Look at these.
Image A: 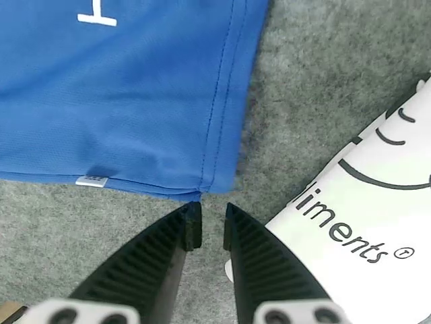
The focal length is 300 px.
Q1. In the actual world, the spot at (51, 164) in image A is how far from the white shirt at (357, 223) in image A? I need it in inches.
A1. 7.5

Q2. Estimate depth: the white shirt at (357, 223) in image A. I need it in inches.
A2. 7.2

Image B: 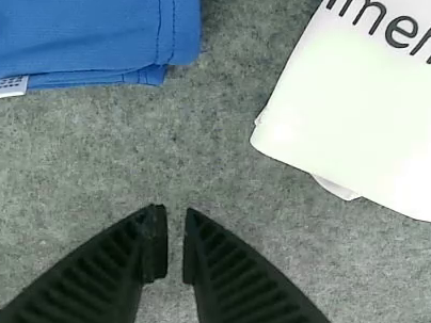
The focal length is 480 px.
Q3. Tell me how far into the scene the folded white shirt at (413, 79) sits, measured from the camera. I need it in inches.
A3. 8.1

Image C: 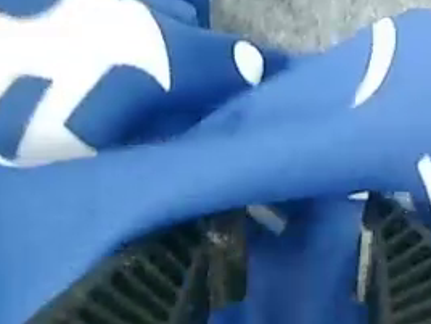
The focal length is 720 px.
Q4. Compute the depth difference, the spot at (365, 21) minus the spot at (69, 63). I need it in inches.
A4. 1.4

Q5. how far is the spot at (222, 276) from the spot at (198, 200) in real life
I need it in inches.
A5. 0.5

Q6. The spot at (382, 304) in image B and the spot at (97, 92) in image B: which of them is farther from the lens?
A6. spot at (382, 304) in image B

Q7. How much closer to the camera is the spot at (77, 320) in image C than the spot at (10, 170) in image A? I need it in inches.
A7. 3.6

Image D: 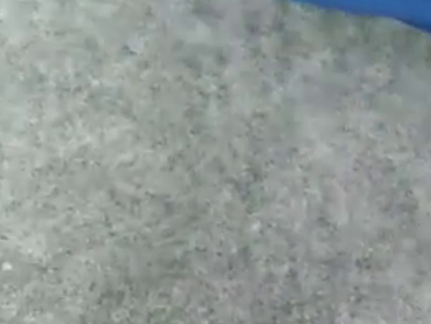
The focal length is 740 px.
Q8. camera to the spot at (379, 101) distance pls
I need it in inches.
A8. 7.6

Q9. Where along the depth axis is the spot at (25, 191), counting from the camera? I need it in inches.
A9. 8.0

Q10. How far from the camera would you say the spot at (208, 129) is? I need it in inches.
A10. 7.7

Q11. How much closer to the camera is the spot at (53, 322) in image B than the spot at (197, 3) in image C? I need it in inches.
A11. 2.6

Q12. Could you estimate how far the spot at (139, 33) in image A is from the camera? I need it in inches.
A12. 6.3

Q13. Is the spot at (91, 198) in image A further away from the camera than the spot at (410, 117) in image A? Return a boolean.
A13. true

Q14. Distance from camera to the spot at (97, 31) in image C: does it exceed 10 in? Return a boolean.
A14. false

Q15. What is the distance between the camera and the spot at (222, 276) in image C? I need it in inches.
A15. 4.9

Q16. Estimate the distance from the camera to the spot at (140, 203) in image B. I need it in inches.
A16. 9.6

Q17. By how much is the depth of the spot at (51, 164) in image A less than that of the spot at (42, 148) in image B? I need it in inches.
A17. 1.6

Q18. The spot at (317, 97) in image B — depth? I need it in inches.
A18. 8.1

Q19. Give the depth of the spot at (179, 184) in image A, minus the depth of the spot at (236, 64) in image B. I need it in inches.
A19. -1.2

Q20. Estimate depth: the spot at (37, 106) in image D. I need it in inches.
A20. 7.7

